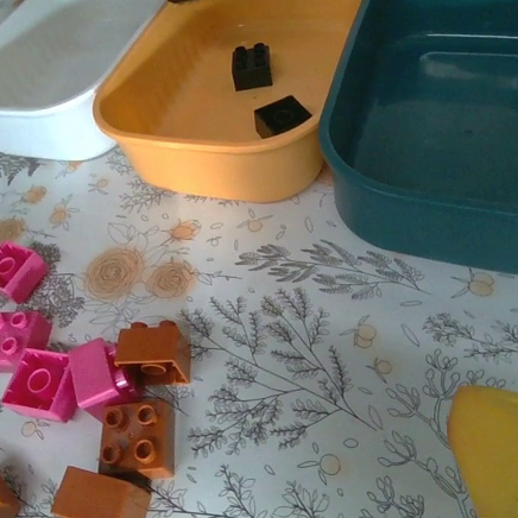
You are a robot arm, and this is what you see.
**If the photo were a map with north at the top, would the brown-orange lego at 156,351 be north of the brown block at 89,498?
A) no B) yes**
B

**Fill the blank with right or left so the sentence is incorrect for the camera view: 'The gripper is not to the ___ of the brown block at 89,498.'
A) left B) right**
B

